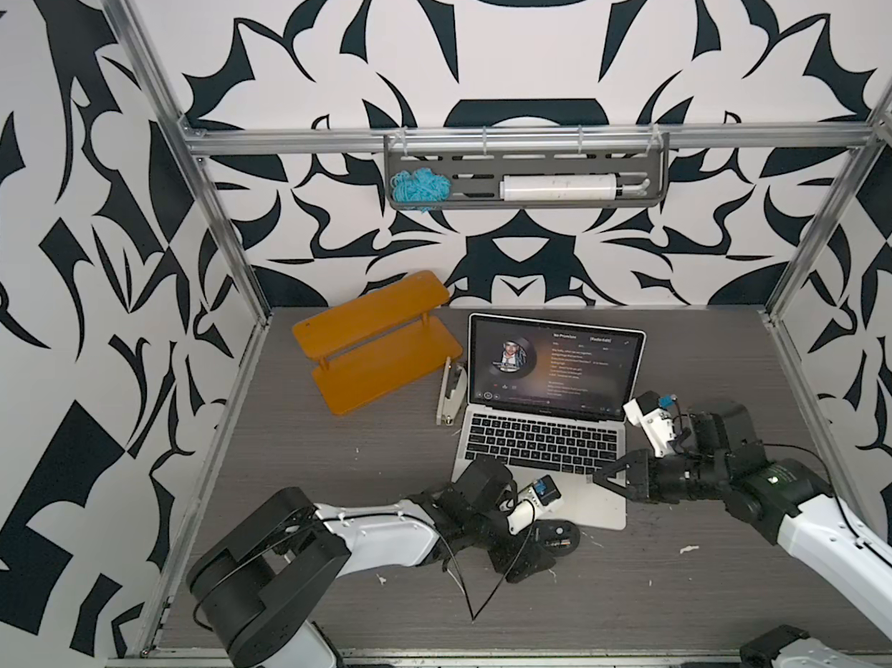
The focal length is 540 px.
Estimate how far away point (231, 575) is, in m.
0.455
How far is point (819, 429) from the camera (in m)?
1.083
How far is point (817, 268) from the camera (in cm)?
112.6
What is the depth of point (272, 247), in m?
1.125
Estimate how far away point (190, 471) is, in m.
1.013
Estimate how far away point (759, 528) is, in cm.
57.7
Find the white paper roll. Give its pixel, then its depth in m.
(587, 190), 0.915 m
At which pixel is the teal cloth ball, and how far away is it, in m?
(425, 189), 0.921 m
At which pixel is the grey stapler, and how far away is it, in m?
(454, 378), 1.076 m
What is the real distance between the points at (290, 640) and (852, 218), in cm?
113.7
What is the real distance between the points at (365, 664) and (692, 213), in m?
0.980
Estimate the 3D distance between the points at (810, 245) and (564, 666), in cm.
92.6
